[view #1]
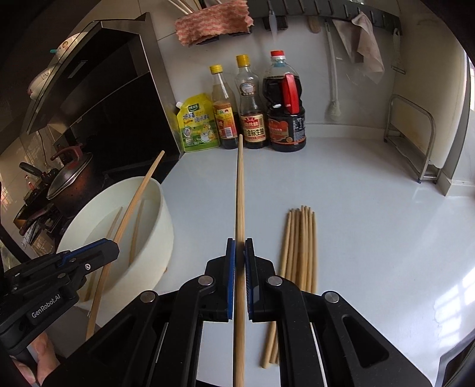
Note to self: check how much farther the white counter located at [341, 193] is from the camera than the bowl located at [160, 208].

2.6 in

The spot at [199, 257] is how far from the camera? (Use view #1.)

10.8 in

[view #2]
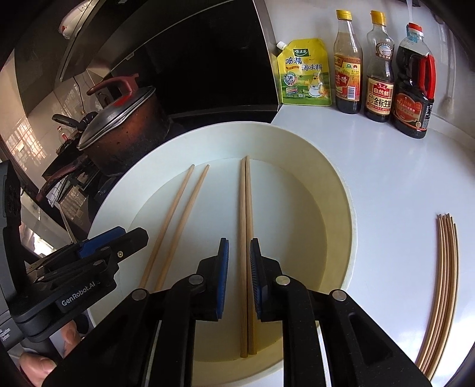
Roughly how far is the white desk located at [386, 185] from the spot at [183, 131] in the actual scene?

14.8 in

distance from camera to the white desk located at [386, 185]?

7.9 in

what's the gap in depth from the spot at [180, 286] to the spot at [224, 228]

5.1 in

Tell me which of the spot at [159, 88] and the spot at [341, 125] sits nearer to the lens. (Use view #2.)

the spot at [341, 125]

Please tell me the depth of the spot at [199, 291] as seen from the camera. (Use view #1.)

2.7 in

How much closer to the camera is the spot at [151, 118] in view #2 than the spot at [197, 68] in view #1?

6.0 in

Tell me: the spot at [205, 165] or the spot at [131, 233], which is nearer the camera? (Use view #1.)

the spot at [131, 233]

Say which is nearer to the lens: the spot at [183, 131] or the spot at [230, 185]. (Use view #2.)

the spot at [230, 185]

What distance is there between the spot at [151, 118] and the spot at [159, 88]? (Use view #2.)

13.1 in

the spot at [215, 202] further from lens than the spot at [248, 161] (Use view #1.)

no

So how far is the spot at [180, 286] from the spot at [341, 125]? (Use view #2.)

15.2 in

